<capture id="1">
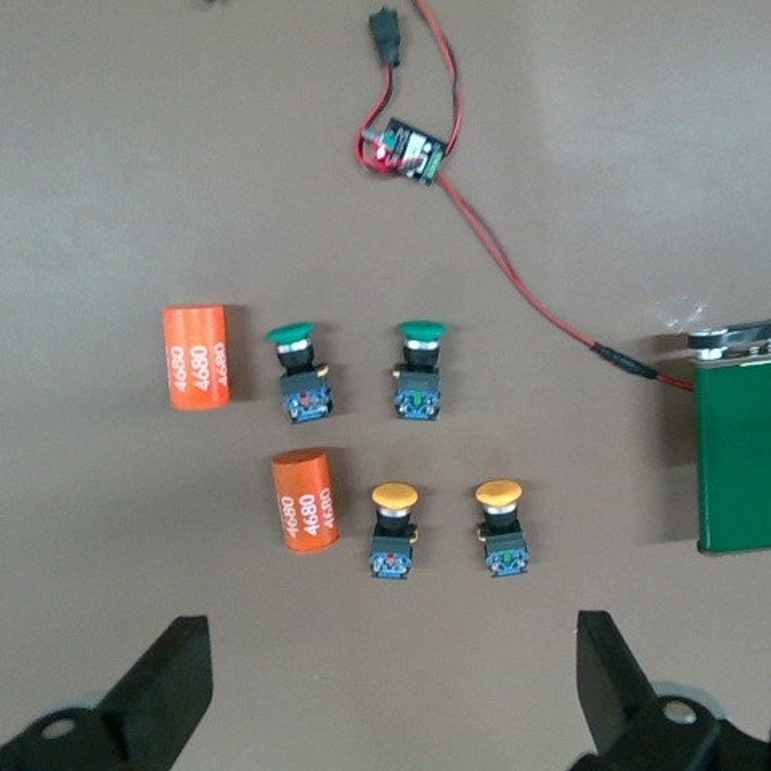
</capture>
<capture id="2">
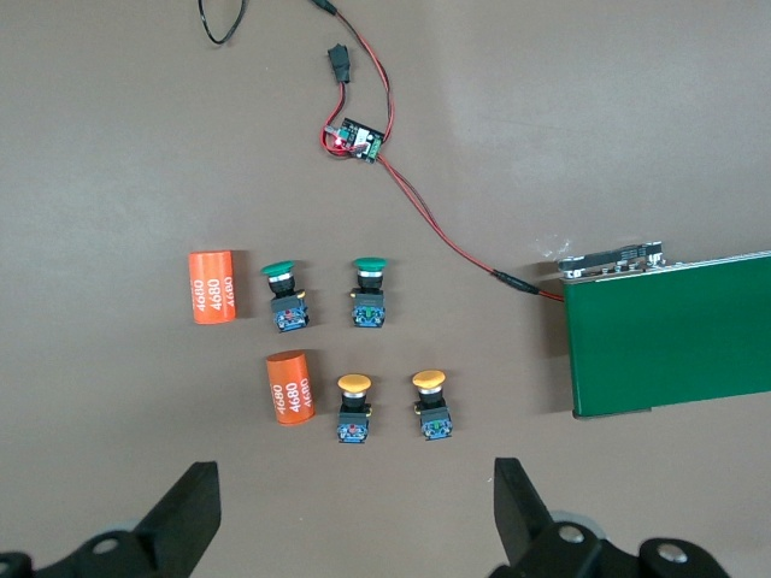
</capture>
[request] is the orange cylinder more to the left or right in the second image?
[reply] Left
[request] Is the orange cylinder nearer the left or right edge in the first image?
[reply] Left
